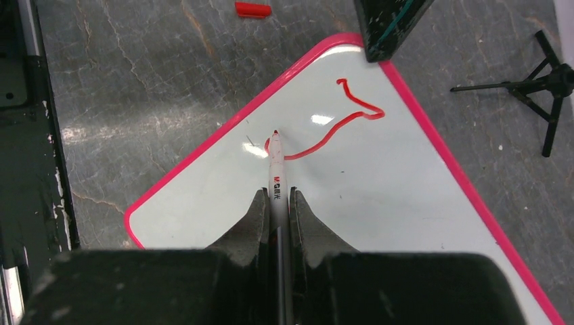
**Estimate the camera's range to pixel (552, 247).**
43.6 centimeters.

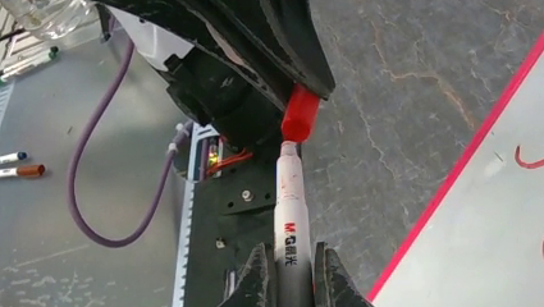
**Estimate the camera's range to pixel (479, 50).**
52.4 centimeters.

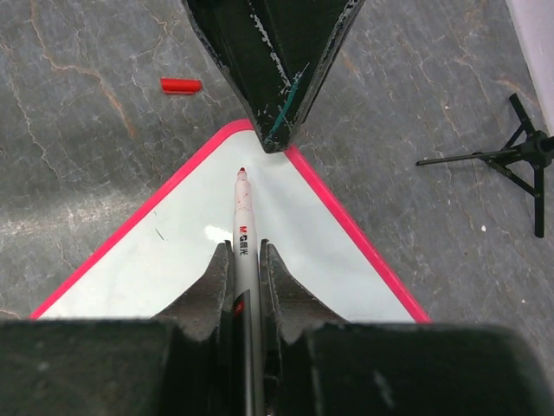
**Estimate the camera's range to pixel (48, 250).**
33.3 centimeters.

